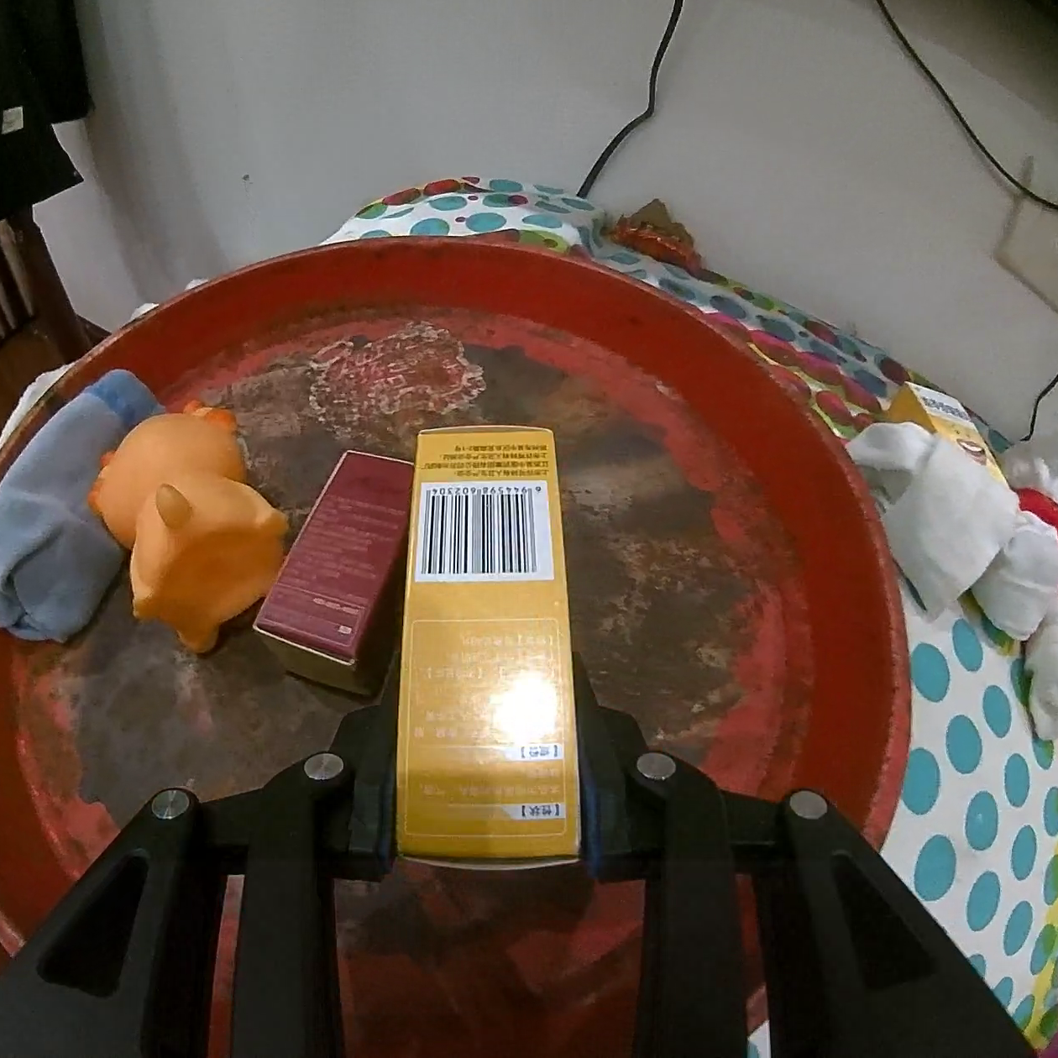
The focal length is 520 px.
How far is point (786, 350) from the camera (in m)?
0.26
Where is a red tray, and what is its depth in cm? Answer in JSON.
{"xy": [732, 582], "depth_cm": 16.2}
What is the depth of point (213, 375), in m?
0.22
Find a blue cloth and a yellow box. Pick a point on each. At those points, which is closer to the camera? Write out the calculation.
Blue cloth: pixel (47, 559), depth ≈ 11.8 cm
Yellow box: pixel (485, 779), depth ≈ 7.6 cm
Compare the depths: 7.6 < 11.8
Closer to the camera: yellow box
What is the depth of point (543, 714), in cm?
8.1
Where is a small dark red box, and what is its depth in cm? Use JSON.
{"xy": [327, 620], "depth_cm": 11.8}
